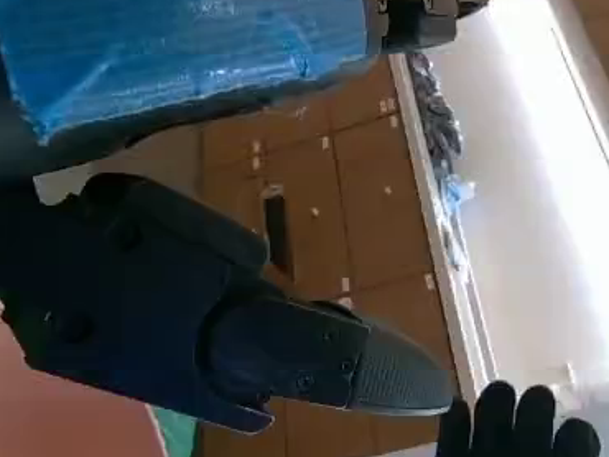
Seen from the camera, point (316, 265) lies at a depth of 2.1 metres.
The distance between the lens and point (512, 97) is 2.5 metres.
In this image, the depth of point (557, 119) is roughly 2.4 metres.
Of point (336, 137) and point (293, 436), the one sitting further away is point (336, 137).
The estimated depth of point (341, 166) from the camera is 2.3 metres.
